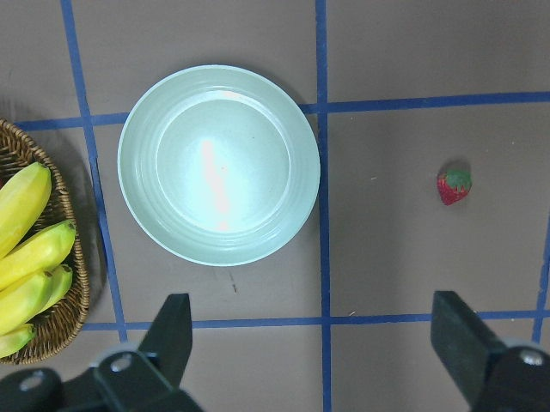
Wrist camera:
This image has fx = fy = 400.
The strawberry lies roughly 27.9 centimeters from the fingertips.
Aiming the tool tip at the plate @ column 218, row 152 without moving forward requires 8.0 centimeters left and 4.0 centimeters up.
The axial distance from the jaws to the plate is 25.3 centimeters.
